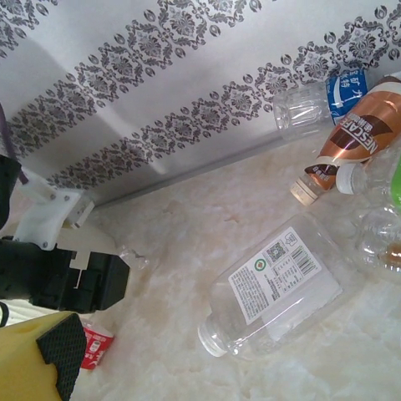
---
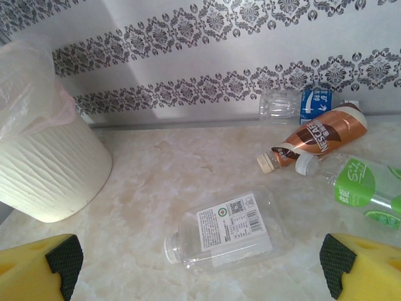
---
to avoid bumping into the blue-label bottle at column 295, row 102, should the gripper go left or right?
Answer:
Left
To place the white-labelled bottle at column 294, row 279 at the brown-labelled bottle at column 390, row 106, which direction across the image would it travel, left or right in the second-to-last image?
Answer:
Right
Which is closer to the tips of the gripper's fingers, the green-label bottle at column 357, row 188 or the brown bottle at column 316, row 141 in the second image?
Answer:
The green-label bottle
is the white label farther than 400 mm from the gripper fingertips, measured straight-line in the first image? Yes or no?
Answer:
No
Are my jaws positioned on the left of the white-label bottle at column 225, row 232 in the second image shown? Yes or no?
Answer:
Yes
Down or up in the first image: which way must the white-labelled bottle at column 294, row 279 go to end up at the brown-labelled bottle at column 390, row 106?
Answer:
Up
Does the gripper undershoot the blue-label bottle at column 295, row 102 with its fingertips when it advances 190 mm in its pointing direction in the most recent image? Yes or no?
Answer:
Yes
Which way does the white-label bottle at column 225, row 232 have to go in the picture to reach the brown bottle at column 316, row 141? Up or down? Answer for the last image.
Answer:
Up
